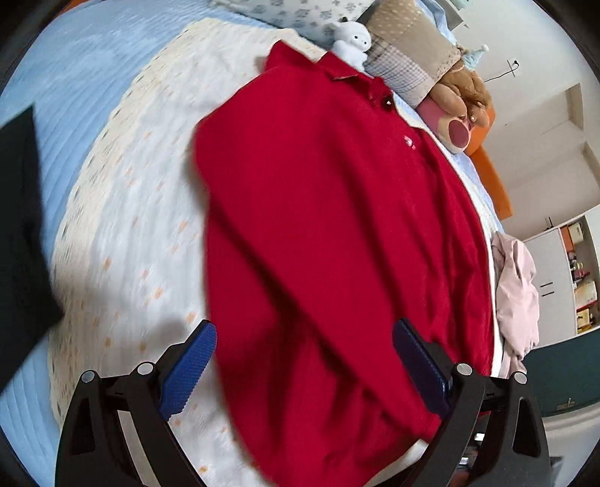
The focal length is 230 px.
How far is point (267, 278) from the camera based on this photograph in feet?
0.57

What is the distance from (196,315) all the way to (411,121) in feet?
2.32

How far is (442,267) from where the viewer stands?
27.1 cm

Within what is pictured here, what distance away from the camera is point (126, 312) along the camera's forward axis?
4.63 inches

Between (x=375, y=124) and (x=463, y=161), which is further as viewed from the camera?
(x=463, y=161)

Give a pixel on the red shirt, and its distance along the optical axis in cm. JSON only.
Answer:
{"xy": [337, 244], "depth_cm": 20.1}

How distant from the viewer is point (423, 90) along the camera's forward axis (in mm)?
588

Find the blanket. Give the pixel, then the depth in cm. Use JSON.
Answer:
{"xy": [131, 224], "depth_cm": 13.4}

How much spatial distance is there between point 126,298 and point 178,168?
11.4 centimetres

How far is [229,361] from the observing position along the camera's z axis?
0.465ft

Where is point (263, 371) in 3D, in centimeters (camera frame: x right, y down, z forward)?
(-2.7, 8.0, 14.8)

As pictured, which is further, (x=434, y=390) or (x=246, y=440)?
(x=246, y=440)

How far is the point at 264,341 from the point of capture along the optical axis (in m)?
0.16

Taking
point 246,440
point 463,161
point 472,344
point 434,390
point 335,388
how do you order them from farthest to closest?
1. point 463,161
2. point 472,344
3. point 335,388
4. point 246,440
5. point 434,390

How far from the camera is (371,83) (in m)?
0.35

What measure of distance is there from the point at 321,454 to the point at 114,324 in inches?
7.19

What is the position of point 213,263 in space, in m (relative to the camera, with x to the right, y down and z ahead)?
(-0.064, 0.004, 0.159)

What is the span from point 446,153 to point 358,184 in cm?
66.9

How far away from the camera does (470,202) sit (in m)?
0.39
